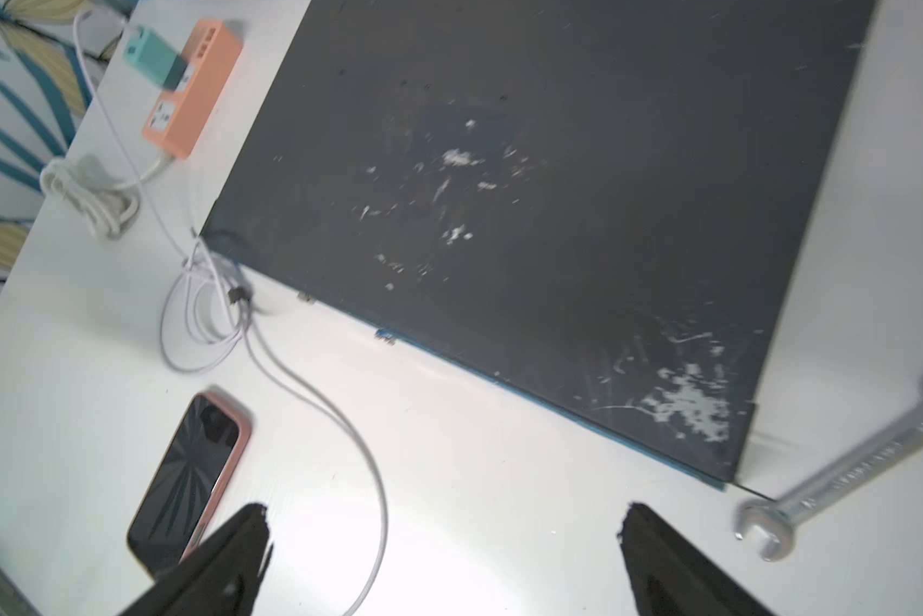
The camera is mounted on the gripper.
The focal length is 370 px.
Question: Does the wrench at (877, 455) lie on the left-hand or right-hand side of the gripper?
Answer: Hmm, right.

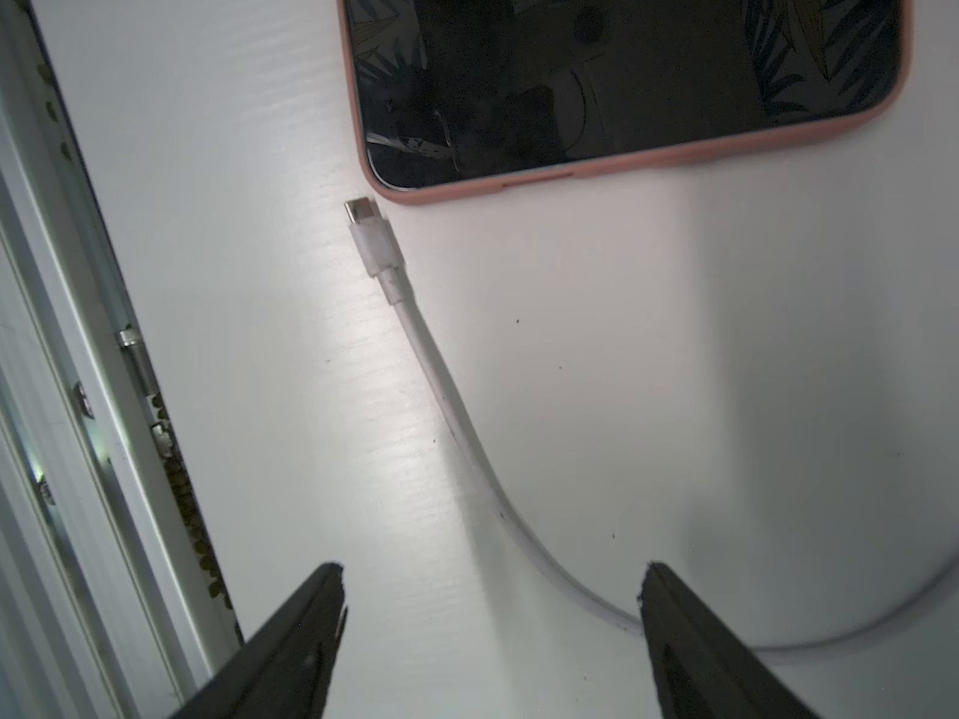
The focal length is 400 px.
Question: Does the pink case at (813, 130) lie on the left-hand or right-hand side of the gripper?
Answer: Hmm, right.

